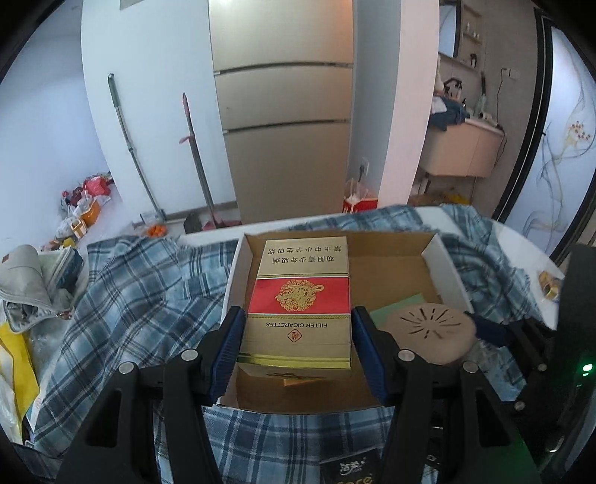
From the camera, how far is the open cardboard box at (443, 268)? A rough figure will do. Spell it out.
twenty-three centimetres
From where the camera is, is the spot at (252, 403) the more distant one compared to the blue plaid cloth at (142, 283)? Write 1 for yes and 0 for no.
0
What is the depth value of the spot at (274, 390)? A rough figure will do. Spell it out.
eighteen centimetres
What's the z-distance of the spot at (185, 153) from the camera? A rough figure will do. Spell it out.
one hundred twenty-four centimetres
How much is the distance from the blue plaid cloth at (142, 283) to the spot at (274, 390)? A rough figure will do. Spell it out.
twenty centimetres
At what distance from the camera does the spot at (339, 212) appear? A rough figure will do. Spell it out.
one hundred nineteen centimetres
